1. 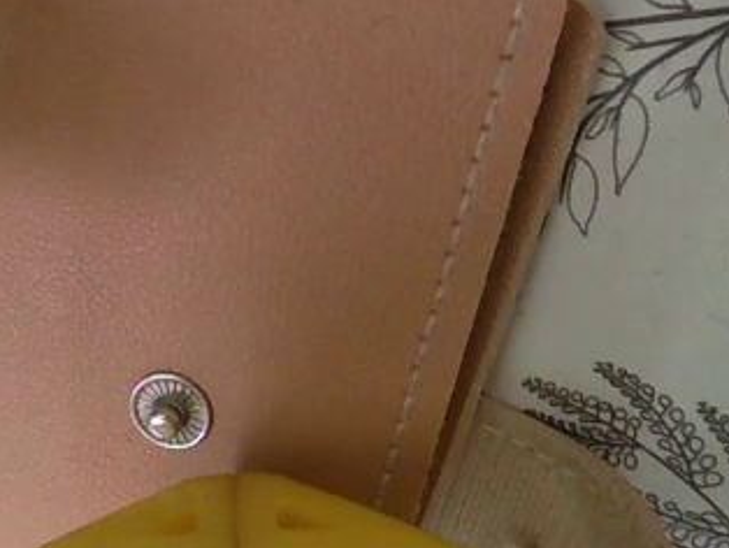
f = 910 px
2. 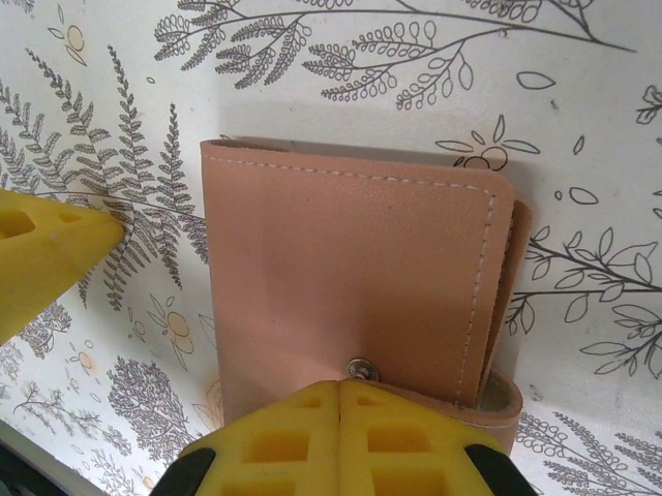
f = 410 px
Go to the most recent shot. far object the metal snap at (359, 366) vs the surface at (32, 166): surface at (32, 166)
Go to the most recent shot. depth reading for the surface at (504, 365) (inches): 3.7
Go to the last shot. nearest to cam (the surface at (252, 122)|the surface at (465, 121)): surface at (465, 121)
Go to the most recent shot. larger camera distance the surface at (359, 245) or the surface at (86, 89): surface at (86, 89)
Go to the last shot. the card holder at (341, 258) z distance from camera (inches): 3.6
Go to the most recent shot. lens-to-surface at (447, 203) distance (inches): 3.0
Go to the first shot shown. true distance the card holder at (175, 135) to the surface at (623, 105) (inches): 1.6
